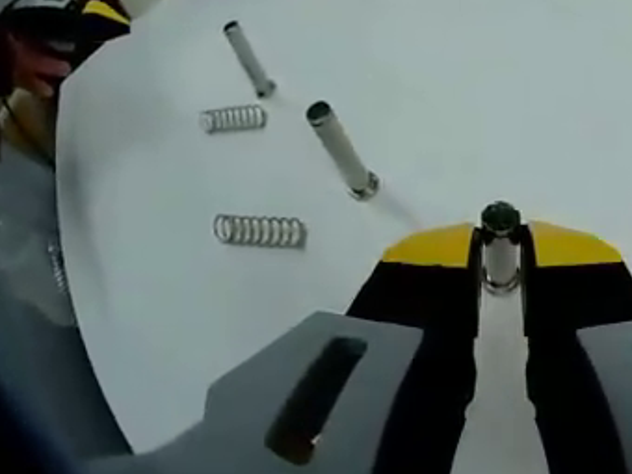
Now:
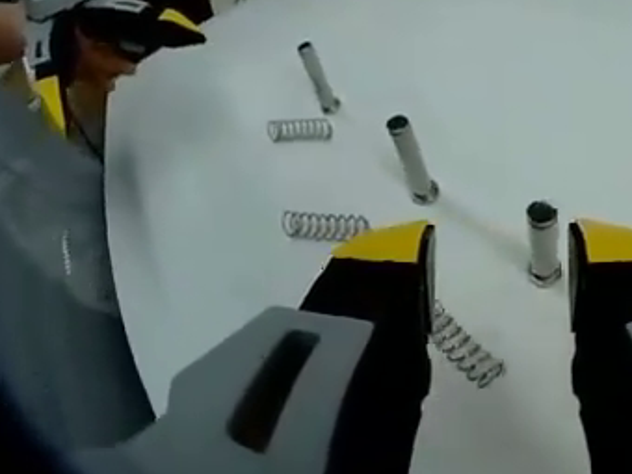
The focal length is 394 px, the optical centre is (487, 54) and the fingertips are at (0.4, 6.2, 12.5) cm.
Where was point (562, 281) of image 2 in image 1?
[517, 286]
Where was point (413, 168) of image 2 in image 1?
[344, 160]
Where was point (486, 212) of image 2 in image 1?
[428, 206]
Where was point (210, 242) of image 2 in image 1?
[152, 252]
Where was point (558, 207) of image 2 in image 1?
[518, 209]
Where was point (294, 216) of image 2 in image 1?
[226, 220]
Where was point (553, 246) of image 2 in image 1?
[511, 253]
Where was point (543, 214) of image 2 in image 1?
[505, 219]
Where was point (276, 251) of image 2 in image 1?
[213, 260]
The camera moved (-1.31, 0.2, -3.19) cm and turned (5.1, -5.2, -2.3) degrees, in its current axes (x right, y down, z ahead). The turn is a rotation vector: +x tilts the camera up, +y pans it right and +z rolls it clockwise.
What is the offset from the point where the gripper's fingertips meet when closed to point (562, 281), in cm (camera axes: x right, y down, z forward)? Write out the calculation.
In image 1: (517, 286)
Lens distortion: significant, but it mostly cancels in the depth
Without the rotation = (517, 286) rotated by (-5.1, 5.2, 2.3) degrees = (545, 341)
Shift in y = 341 - 281 = 60 px
Pixels from centre = 341 - 54 = 287 px
Depth = (focal length × move down - pixels from centre × move ahead) / shift = (394 × 0.2 - 287 × (-3.19)) / 60 = (78.8 - (-915.53)) / 60 = 994.33 / 60 = 16.6 cm
Right of the camera ≈ 3.6 cm
Down from the camera ≈ 11.0 cm
From the fingertips = (right, down, depth) - fingertips = (3.6, 11.0, 16.6) - (0.4, 6.2, 12.5) = (3.2, 4.8, 4.1) cm
Would closing now pinch that exact spot? no
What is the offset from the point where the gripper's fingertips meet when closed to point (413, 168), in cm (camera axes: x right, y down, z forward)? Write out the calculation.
In image 1: (344, 160)
Lens distortion: too large to triangulate
Depth ≈ 20.0 cm
Right of the camera ≈ -3.9 cm
Down from the camera ≈ 6.0 cm
From the fingertips = (right, down, depth) - fingertips = (-3.9, 6.0, 20.0) - (0.4, 6.2, 12.5) = (-4.3, -0.2, 7.5) cm
Would closing now pinch that exact spot? no
